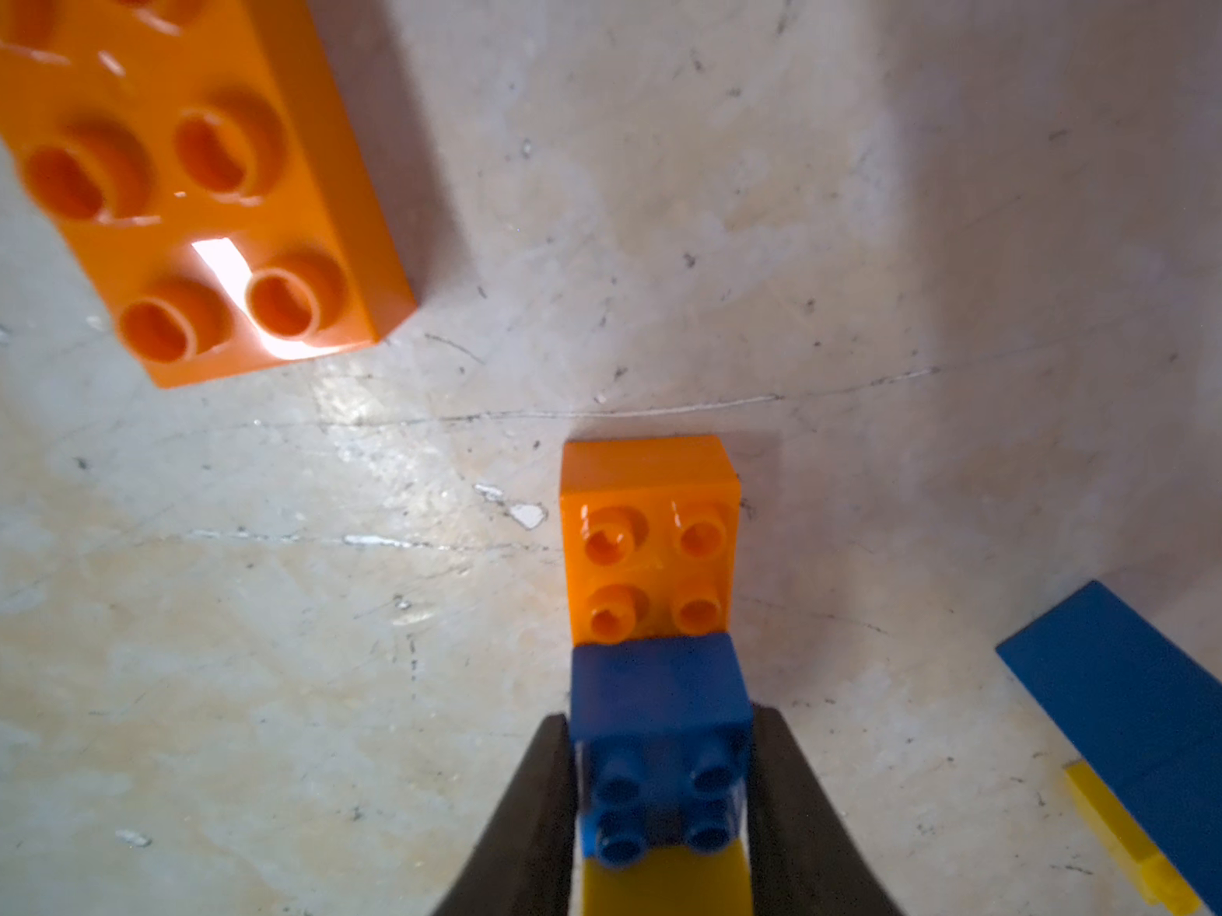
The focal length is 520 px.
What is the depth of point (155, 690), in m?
0.120
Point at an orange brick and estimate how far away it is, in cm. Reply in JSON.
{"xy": [648, 557], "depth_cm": 9.3}
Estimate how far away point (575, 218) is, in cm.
8.8
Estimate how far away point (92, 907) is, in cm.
15.0
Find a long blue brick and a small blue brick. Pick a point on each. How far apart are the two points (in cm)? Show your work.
Long blue brick: at (1196, 767), depth ~ 10.8 cm
Small blue brick: at (660, 709), depth ~ 8.4 cm
Gap across the image ~ 11.4 cm
Depth gap = 10.8 - 8.4 = 2.4 cm
Total distance = sqrt(gap across the image**2 + depth gap**2) = sqrt(11.4**2 + 2.4**2) = 11.6 cm
